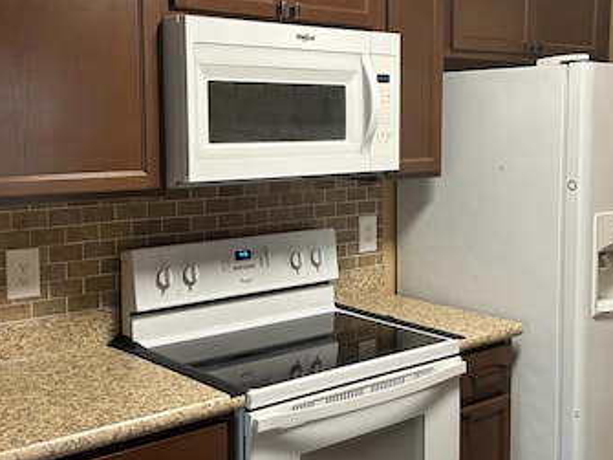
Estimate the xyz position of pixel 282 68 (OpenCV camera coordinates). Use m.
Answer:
(-0.06, -0.42, 2.23)

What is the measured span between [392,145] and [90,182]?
3.01 ft

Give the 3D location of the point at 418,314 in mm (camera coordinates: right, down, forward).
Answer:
(364, 273, 2784)

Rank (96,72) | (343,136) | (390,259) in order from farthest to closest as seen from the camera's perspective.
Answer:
(390,259)
(343,136)
(96,72)

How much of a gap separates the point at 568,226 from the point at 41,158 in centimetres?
148

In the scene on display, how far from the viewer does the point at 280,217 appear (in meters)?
2.77

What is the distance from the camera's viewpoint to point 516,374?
8.86 ft

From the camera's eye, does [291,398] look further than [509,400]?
No

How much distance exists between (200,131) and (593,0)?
1910 millimetres

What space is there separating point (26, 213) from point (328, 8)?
989mm

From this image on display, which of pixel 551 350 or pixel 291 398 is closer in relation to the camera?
pixel 291 398

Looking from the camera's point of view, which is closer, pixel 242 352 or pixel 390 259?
pixel 242 352

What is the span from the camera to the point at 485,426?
2.61 meters

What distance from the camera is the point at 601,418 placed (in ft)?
8.58

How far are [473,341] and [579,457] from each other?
1.63 feet

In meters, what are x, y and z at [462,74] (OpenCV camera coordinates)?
(0.50, -0.50, 2.74)

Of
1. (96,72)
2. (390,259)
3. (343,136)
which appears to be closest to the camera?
(96,72)

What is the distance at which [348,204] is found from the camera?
2960 millimetres

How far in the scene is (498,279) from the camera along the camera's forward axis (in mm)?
2729

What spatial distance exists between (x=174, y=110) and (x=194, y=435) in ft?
2.53

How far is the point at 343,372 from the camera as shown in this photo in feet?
7.08

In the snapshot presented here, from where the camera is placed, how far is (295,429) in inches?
80.6

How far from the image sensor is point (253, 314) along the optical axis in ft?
8.57
